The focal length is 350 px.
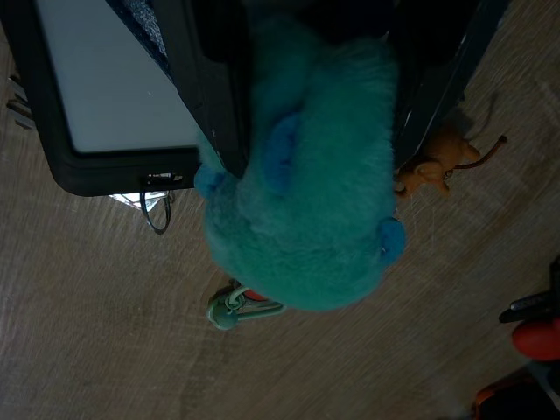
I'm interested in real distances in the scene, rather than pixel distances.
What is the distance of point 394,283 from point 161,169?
0.517ft

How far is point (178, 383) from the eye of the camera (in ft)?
0.733

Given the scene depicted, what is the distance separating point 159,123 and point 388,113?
72mm

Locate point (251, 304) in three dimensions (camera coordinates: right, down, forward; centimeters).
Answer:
(-1.5, 4.7, 18.5)

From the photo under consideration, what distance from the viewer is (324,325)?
22.3 cm

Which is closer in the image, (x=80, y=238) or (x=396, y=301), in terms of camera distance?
(x=80, y=238)

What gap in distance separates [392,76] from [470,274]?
0.195 metres

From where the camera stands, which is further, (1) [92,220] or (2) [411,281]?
(2) [411,281]

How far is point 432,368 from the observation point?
0.300 meters

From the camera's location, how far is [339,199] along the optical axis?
0.079 meters

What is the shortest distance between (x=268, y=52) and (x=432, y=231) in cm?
15.1

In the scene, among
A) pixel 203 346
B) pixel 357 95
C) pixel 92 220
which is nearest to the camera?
pixel 357 95

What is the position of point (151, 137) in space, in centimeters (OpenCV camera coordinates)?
(-4.2, -2.5, 11.3)

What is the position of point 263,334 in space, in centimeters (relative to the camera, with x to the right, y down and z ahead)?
(-1.0, 7.3, 21.2)

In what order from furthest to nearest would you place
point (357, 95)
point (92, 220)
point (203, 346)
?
point (203, 346) → point (92, 220) → point (357, 95)

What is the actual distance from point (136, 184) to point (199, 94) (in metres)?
0.067

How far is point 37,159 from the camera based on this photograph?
0.387 ft

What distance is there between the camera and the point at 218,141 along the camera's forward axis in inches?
3.08

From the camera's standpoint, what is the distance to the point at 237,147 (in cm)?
7.9

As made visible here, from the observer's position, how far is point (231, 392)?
0.245 m

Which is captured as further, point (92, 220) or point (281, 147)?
point (92, 220)

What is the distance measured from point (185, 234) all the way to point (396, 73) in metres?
0.110

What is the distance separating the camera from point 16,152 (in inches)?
4.53
